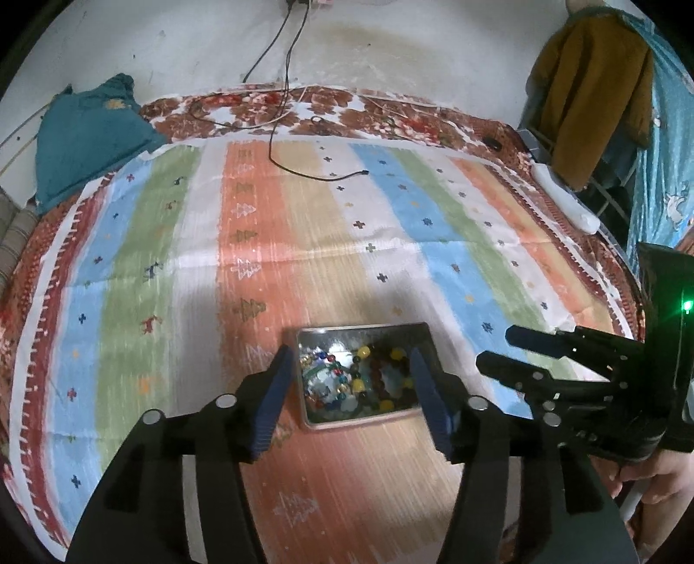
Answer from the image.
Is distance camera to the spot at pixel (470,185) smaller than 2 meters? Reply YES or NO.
YES

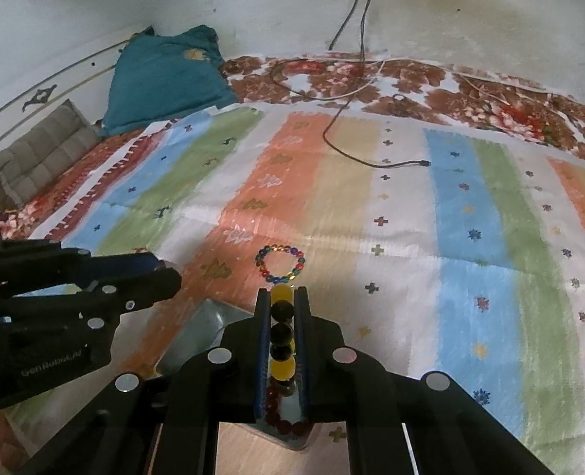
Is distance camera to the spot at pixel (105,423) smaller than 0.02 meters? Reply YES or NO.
NO

